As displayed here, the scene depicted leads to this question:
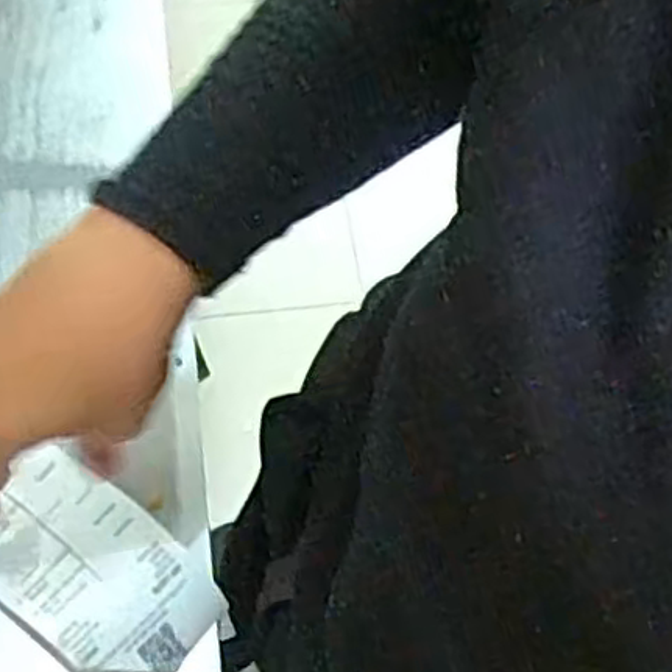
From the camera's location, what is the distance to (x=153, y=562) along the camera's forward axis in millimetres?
466

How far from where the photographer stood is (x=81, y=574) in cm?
45.2

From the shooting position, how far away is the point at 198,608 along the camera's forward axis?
0.468 m

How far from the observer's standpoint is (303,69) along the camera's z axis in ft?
1.252

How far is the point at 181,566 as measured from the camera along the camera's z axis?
1.545 feet

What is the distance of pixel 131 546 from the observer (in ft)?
1.528

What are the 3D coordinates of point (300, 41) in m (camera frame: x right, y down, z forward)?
(-0.015, -0.107, 0.380)

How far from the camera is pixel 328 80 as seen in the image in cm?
38.3

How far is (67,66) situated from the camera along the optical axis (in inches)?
24.28

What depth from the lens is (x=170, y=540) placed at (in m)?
0.474
